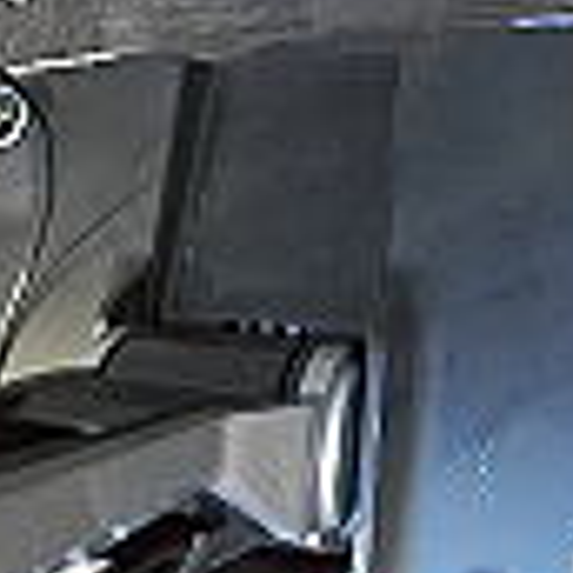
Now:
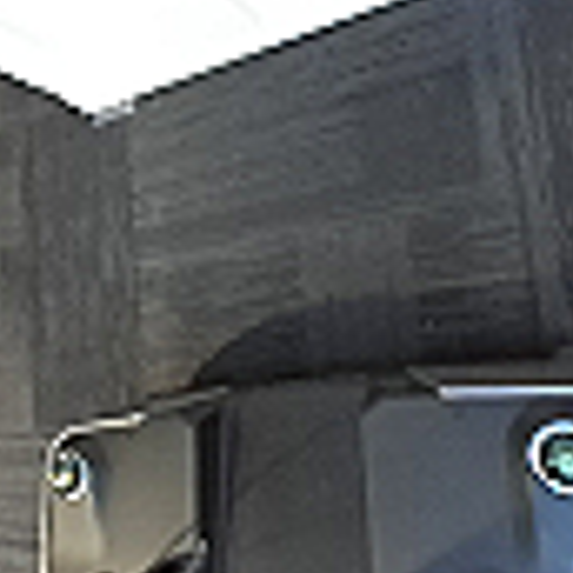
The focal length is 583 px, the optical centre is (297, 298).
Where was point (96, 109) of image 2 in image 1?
out of view
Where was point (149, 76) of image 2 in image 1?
out of view
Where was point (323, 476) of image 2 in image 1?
[334, 139]
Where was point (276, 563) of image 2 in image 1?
[258, 233]
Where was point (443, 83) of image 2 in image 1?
out of view
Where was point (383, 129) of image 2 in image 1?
out of view
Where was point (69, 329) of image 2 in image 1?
[8, 44]
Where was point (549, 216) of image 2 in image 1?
out of view
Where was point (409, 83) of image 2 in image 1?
out of view
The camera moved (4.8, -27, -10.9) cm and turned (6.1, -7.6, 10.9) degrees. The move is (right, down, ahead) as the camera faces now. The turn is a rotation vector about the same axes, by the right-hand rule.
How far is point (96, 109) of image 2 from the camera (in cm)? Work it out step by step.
Same point in image 1: out of view, so can't triangulate
Estimated depth ≈ 108.1 cm
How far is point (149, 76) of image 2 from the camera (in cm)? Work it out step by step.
Same point in image 1: out of view, so can't triangulate
Estimated depth ≈ 99.0 cm
